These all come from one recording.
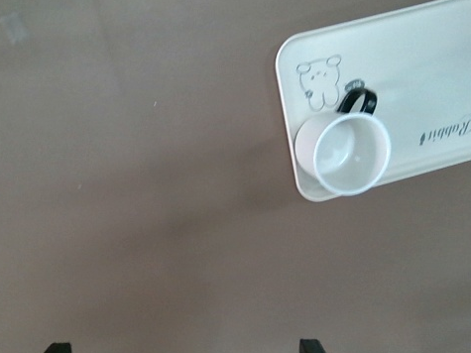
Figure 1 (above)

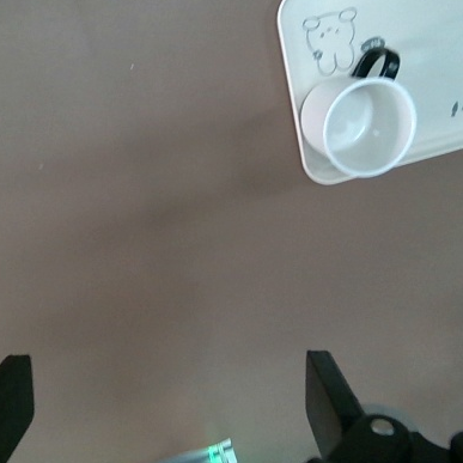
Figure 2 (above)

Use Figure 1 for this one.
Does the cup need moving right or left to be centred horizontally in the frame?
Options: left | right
left
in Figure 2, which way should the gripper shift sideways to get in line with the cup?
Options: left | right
right
